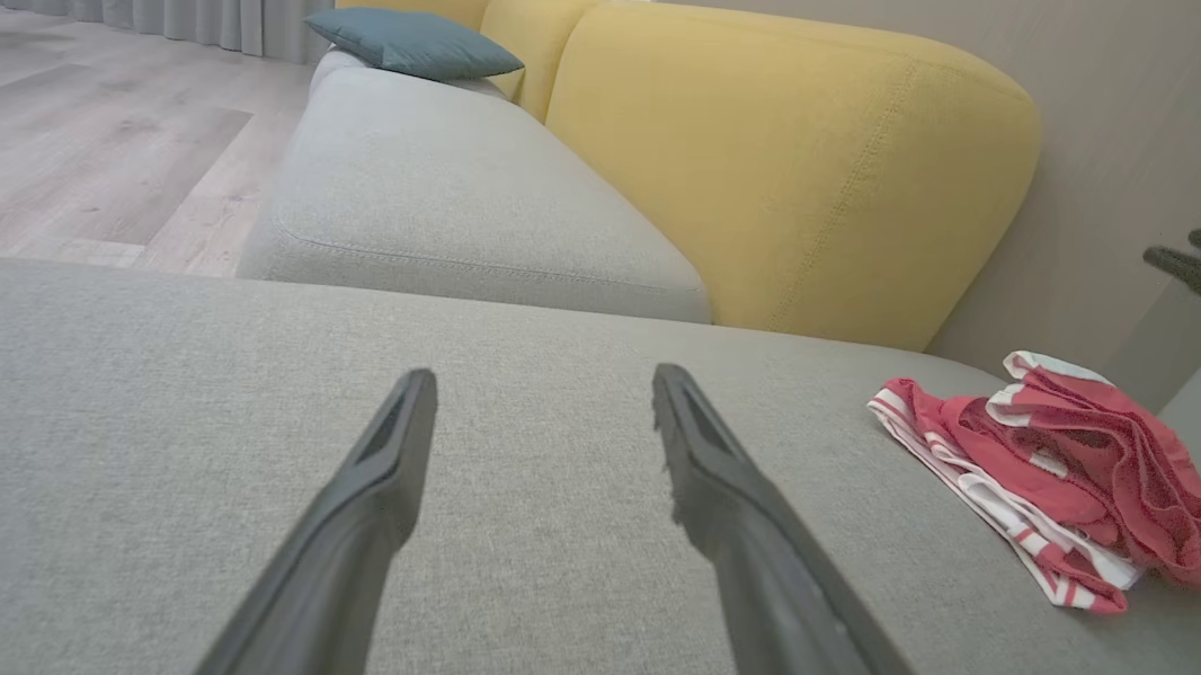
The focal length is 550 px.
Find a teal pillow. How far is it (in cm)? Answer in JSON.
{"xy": [409, 43], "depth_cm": 150.5}
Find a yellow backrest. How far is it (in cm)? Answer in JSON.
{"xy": [815, 147], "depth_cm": 64.4}
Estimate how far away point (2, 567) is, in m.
0.176
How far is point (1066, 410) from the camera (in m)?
0.325
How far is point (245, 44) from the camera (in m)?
3.125
